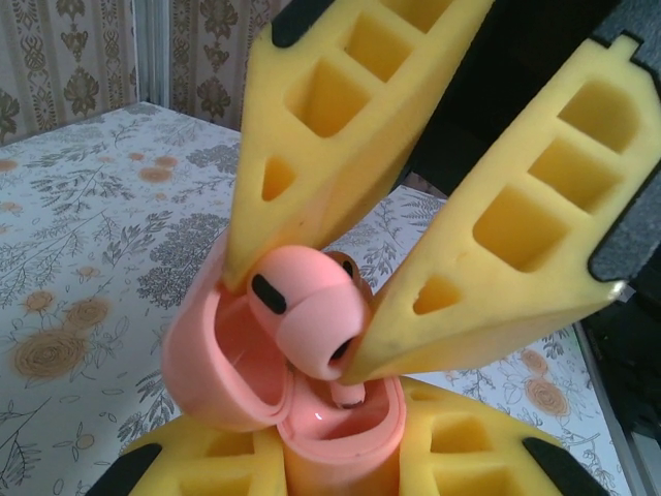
[request] depth of the spot at [44, 458]
(in cm)
[reply] 23.0 cm.
[request] depth of the spot at [194, 155]
(in cm)
[reply] 57.7 cm.
[request] depth of the spot at [356, 407]
(in cm)
[reply] 6.9 cm.
